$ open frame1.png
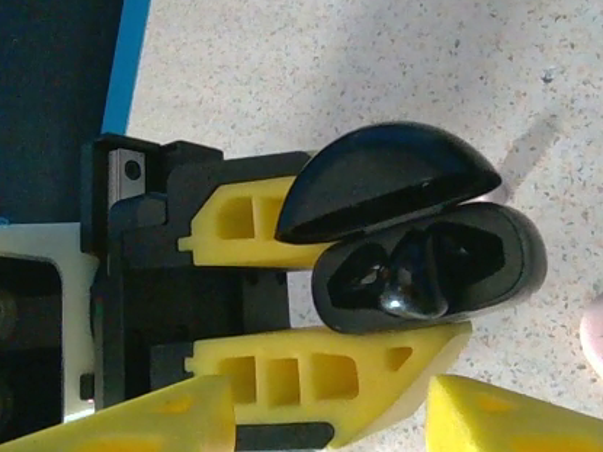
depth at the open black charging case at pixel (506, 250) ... 10 centimeters.
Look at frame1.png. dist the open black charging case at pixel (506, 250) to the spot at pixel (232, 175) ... 7 centimeters.
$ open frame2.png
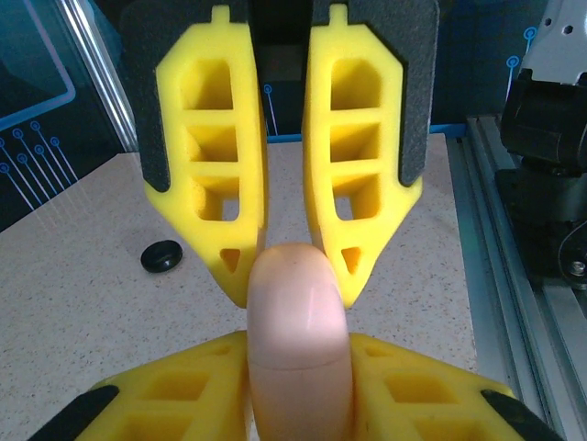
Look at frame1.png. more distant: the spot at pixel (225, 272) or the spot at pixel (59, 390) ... The spot at pixel (225, 272).
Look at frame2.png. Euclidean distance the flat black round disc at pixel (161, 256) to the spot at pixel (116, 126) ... 54 centimeters.
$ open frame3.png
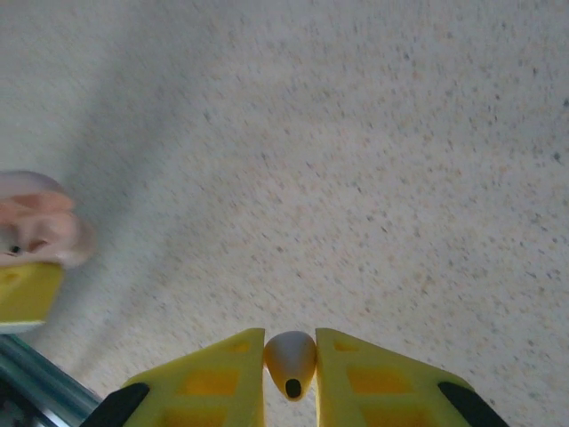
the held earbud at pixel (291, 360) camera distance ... 8 centimeters.
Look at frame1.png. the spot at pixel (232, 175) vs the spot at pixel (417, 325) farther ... The spot at pixel (232, 175).
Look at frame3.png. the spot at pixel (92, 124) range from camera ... 37 centimeters.
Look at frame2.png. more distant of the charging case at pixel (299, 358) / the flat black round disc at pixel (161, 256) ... The flat black round disc.
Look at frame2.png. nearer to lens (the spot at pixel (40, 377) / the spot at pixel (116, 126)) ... The spot at pixel (40, 377).
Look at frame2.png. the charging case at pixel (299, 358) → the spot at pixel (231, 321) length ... 29 centimeters.
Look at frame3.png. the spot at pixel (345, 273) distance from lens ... 24 centimeters.
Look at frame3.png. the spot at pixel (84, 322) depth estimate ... 34 centimeters.
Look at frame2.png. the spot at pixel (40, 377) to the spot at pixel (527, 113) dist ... 49 centimeters.
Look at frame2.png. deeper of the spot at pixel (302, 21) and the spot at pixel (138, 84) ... The spot at pixel (302, 21).
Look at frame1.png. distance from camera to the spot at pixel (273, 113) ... 46 centimeters.
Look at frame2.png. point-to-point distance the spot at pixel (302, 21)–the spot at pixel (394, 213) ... 6 centimeters.
